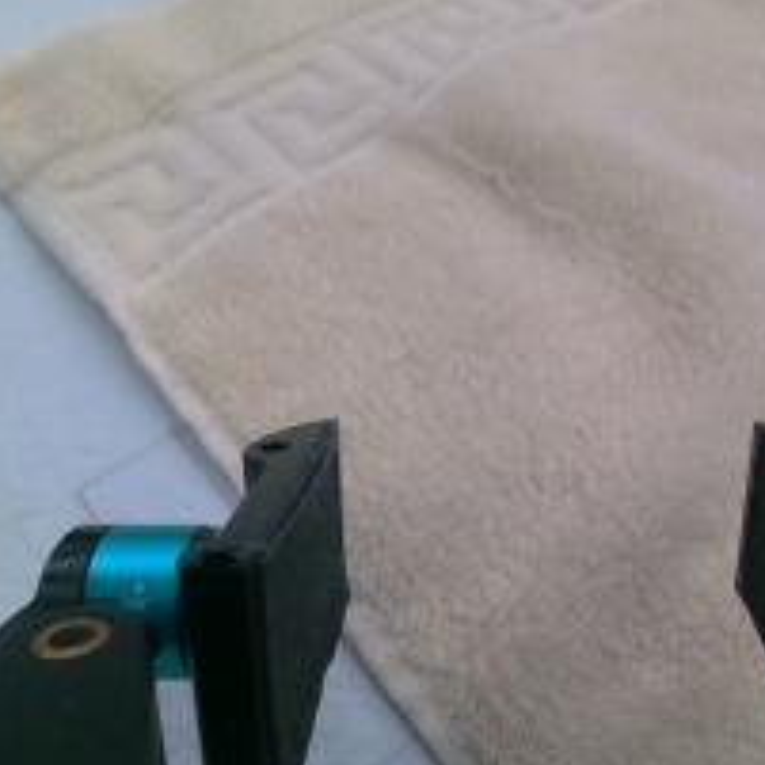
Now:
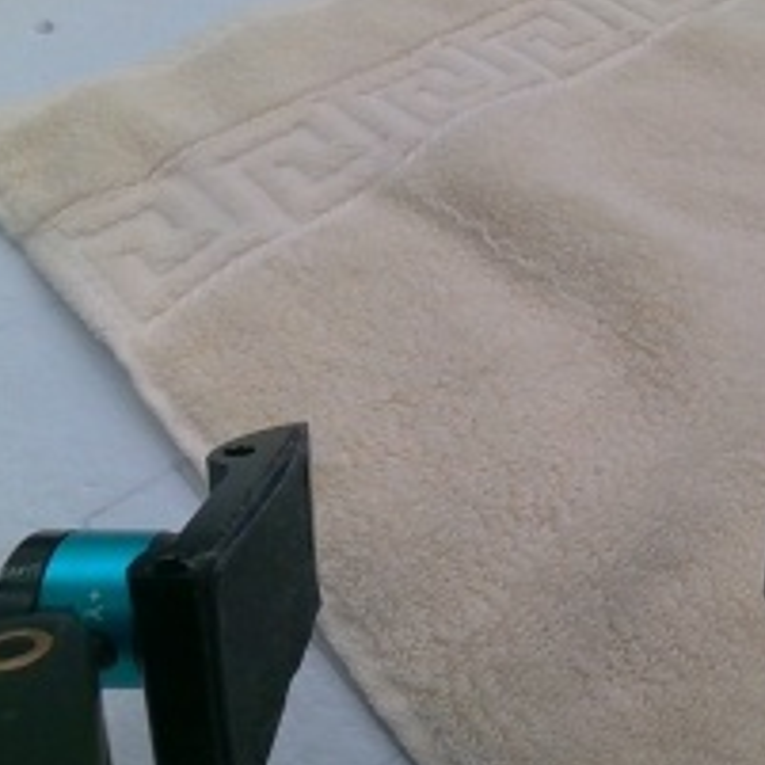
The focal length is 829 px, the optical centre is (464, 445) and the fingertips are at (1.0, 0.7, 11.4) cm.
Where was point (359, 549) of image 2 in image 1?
[369, 521]
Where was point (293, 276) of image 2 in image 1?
[298, 228]
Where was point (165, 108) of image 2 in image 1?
[160, 51]
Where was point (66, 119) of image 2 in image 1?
[55, 65]
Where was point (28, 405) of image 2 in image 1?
[18, 369]
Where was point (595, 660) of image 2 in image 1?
[624, 639]
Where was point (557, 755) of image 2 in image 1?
[584, 743]
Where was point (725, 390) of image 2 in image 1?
[763, 346]
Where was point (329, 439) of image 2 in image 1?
[336, 403]
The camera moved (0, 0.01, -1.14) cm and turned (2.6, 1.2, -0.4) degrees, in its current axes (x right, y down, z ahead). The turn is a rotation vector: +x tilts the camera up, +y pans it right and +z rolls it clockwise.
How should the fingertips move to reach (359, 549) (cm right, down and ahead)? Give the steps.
Match in image 1: (369, 521)
Lens distortion: small, but the parallax is too slight for a reliable depth
Depth ≈ 15.4 cm
Right of the camera = (x − centre x) × depth ÷ focal length = (359 − 464) × 15.4 ÷ 829 = -2.0 cm
Down from the camera = (y − centre y) × depth ÷ focal length = (549 − 445) × 15.4 ÷ 829 = 1.9 cm
Offset = (right, down, depth) − fingertips = (-2.0, 1.9, 15.4) − (1.0, 0.7, 11.4) = (-3.0, 1.2, 4.0) cm
Between the fingers? no
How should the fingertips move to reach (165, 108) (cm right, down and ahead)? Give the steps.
Match in image 1: (160, 51)
Lens distortion: small
Corrected for the turn = (160, 51) rotated by (-2.6, -1.2, 0.4) degrees = (149, 91)
Shift in y = 91 − 108 = -17 px
Pixels from centre = 91 − 445 = -354 px
Depth = (focal length × move down − pixels from centre × move ahead) ÷ shift = (829 × 0.01 − (-354) × (-1.14)) ÷ (-17) = (8.29 − 403.56) ÷ (-17) = -395.27 ÷ (-17) = 23.3 cm
Right of the camera ≈ -8.5 cm
Down from the camera ≈ -9.6 cm
Offset = (right, down, depth) − fingertips = (-8.5, -9.6, 23.3) − (1.0, 0.7, 11.4) = (-9.5, -10.3, 11.9) cm
Between the fingers? no
